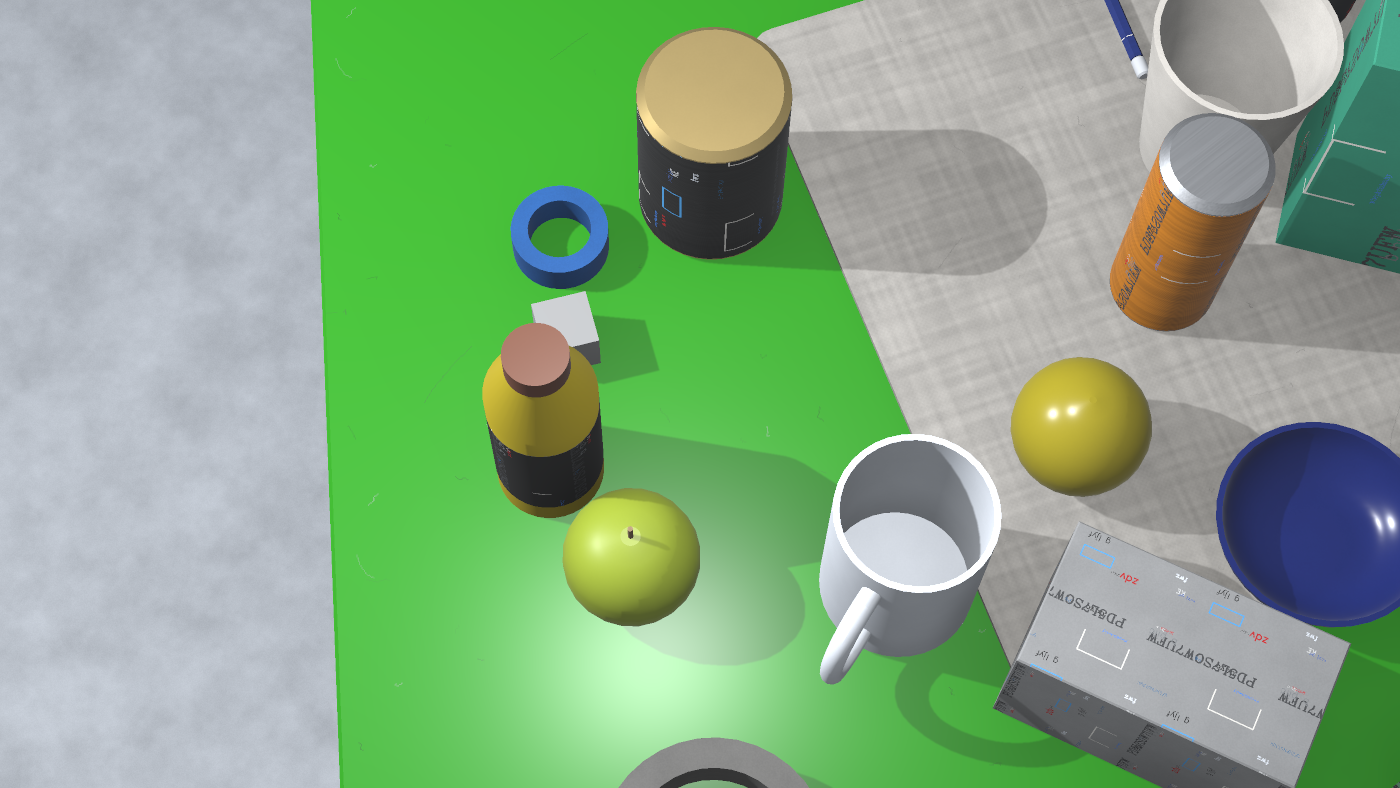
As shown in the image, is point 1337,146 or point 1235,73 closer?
point 1337,146

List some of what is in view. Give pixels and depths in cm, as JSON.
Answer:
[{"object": "box", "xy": [1170, 671], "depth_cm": 98.4}, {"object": "bowl", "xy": [1315, 523], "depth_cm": 109.4}]

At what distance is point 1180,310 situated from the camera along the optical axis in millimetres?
1110

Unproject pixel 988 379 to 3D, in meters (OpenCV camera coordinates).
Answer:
(0.144, -0.007, 1.126)

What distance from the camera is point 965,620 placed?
3.544ft

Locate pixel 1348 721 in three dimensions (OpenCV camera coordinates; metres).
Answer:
(0.305, 0.154, 1.063)

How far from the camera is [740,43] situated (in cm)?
107.5

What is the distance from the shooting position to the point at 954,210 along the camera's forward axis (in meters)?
1.162

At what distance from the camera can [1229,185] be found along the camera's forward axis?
101.8 cm

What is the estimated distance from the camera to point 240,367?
197.0cm

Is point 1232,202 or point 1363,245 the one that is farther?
point 1363,245

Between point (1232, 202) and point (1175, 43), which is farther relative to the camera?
point (1175, 43)

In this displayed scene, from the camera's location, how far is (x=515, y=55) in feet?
3.932

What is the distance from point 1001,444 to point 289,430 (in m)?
0.975

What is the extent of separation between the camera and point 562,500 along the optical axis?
1.078m

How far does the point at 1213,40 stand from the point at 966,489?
289mm

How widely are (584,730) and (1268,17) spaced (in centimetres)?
48.6

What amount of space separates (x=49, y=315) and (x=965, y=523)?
1.169m
